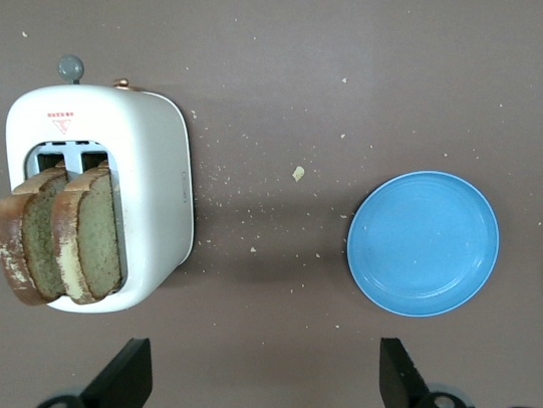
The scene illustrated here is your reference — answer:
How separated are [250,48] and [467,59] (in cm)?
27.3

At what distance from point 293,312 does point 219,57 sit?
356mm

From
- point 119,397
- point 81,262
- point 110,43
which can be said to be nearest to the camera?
point 119,397

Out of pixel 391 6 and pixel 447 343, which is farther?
pixel 447 343

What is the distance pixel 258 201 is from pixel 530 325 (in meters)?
0.422

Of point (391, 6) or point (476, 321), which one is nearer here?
point (391, 6)

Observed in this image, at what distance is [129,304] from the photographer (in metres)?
0.394

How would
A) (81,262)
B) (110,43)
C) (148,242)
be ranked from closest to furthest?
(81,262) → (148,242) → (110,43)

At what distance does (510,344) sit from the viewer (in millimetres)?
539

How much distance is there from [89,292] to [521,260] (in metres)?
0.527

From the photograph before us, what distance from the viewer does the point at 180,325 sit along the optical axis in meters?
0.568

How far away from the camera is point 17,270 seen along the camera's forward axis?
311mm

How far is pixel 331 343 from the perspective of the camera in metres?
0.557

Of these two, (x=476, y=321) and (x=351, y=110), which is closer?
(x=351, y=110)

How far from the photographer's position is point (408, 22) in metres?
0.469

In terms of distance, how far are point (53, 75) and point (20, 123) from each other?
18.5cm

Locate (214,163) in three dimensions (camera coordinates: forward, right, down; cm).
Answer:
(51.9, -7.5, -5.4)

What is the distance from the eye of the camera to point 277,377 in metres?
0.574

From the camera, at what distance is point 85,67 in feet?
1.662

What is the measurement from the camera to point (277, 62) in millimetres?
489

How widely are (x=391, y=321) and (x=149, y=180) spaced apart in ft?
1.252

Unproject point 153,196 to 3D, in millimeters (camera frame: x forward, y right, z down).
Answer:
(388, -116, -8)

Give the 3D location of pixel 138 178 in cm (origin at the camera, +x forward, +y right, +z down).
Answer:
(37.0, -12.5, -2.4)
